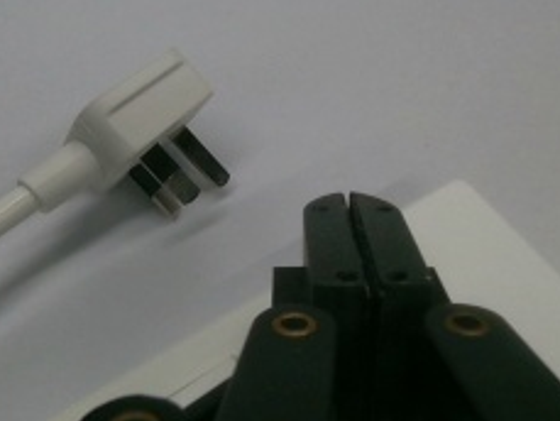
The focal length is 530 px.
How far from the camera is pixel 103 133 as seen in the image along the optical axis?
0.408 ft

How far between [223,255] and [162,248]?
1.7 cm

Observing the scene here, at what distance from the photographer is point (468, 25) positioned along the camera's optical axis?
8.54 inches

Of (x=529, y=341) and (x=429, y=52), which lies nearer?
(x=529, y=341)

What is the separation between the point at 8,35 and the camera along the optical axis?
0.598 ft

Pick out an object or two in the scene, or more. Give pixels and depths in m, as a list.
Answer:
- white plug (143, 128): 0.128 m

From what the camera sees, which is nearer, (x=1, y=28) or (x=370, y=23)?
(x=1, y=28)

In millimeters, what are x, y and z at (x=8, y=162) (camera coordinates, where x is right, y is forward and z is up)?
(-79, 154, 14)

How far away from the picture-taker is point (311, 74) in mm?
189

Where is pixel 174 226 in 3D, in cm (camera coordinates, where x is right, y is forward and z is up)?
(-2.9, 14.9, -0.4)

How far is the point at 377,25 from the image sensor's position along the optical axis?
0.21 meters

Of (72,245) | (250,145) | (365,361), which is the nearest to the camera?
(365,361)

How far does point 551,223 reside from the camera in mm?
166

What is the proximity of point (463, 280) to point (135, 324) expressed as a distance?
8.1 cm

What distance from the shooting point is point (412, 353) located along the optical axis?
0.254 ft

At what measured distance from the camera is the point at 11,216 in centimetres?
12.1

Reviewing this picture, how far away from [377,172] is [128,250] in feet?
0.26
